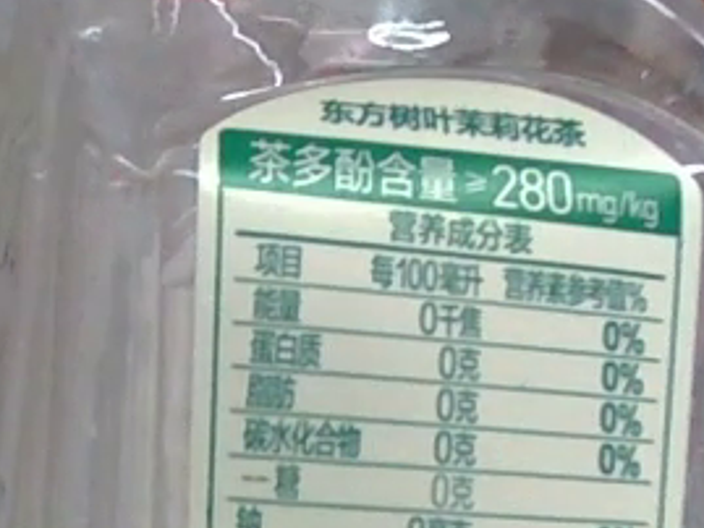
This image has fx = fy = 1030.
The distance separating the surface at (349, 322) and the green-and-white label at (383, 388) is roughly 0.004 m.
Seen from the camera, the green-and-white label at (383, 388) lies at a depth of 0.062 m.
The z-distance from the camera to the surface at (82, 372) is 0.062 m.
The actual distance between the surface at (605, 390) and the surface at (82, 372) is close to 0.033 m.
